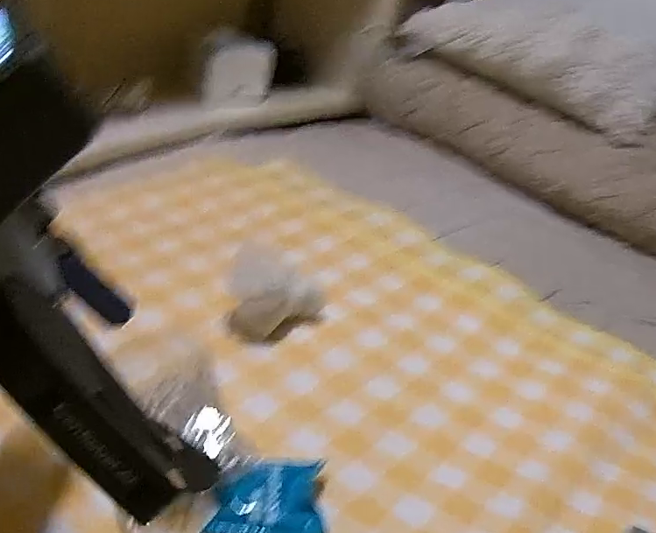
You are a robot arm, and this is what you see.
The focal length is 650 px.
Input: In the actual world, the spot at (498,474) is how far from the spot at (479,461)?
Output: 1.6 cm
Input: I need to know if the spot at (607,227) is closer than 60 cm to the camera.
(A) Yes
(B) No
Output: B
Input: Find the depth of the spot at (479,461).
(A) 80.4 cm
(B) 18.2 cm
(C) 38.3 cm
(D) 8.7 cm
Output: C
